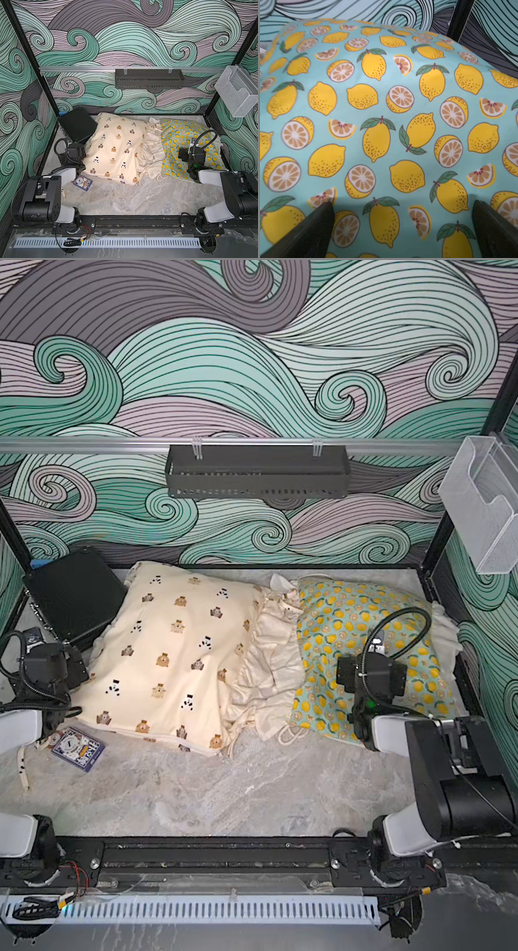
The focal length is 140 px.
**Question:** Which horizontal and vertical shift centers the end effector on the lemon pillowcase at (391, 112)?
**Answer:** Left 0.006m; up 0.048m.

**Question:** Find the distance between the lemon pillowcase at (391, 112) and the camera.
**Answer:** 0.111m.

